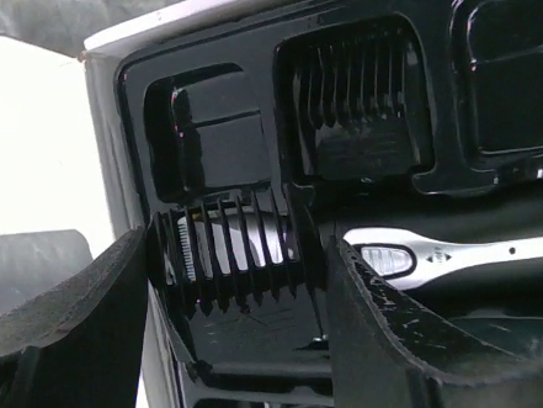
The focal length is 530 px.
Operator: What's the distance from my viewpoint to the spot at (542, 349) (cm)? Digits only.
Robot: 16.8
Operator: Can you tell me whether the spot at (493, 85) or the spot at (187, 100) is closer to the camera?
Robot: spot at (493, 85)
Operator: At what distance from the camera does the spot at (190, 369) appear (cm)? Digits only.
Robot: 23.2
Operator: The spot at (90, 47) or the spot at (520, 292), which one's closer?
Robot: spot at (520, 292)
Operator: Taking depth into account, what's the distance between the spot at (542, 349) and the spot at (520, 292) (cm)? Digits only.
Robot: 1.9
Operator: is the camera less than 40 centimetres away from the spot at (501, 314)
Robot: yes
